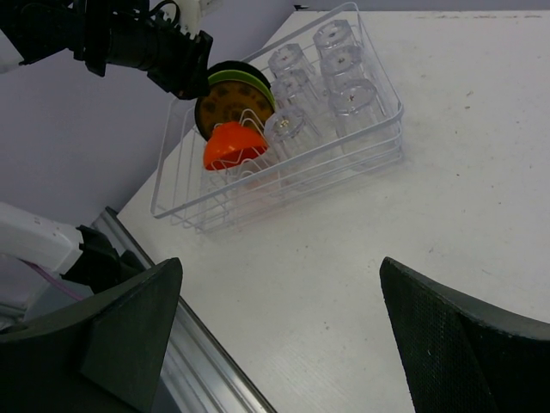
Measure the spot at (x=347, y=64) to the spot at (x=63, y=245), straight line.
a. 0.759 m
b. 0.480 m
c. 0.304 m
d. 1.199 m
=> b. 0.480 m
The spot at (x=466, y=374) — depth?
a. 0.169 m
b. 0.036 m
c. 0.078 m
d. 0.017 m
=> c. 0.078 m
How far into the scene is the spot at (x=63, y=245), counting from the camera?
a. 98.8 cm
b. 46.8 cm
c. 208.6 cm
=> b. 46.8 cm
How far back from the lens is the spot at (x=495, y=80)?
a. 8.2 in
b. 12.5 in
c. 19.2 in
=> c. 19.2 in
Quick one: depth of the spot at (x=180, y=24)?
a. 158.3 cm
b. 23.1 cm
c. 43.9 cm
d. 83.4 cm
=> c. 43.9 cm
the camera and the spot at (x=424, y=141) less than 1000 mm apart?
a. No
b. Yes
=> b. Yes
